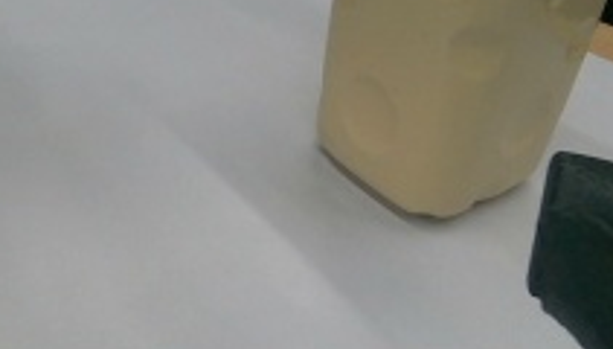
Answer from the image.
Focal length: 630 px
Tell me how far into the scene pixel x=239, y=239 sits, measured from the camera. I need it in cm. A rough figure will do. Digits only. 26
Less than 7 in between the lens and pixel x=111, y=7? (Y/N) N
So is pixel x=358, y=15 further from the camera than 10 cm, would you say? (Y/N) Y
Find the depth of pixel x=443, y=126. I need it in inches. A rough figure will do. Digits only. 10
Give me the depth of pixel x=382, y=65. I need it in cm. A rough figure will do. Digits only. 25
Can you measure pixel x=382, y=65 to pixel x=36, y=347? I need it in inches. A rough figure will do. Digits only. 7
